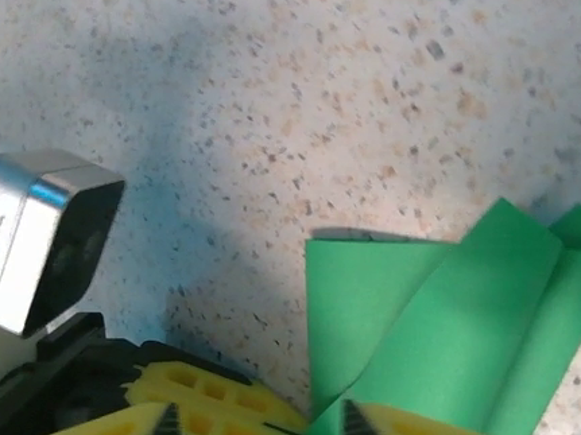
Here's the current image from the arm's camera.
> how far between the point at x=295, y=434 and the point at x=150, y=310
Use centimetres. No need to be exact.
My estimate is 9 centimetres.
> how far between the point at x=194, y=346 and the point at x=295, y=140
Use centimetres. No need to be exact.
My estimate is 9 centimetres.
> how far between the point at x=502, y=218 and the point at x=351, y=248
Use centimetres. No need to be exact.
My estimate is 4 centimetres.
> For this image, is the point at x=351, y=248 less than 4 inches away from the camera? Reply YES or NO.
NO
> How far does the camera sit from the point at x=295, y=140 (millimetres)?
About 163 millimetres.
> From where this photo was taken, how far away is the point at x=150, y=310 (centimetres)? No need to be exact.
I'd estimate 21 centimetres.
